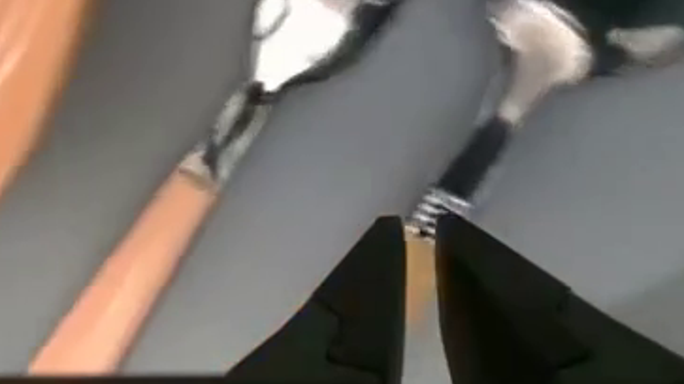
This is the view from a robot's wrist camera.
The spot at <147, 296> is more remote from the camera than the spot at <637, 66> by 4.4cm.
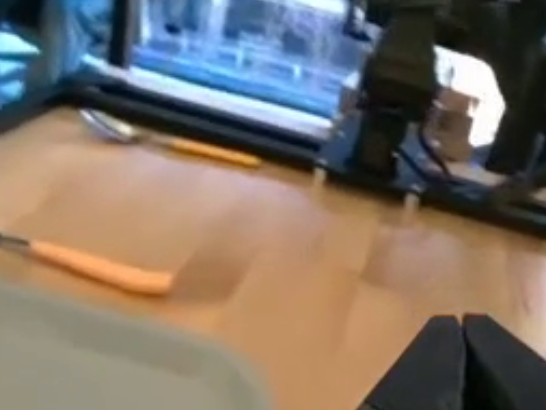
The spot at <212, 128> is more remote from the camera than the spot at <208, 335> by 33.6cm.
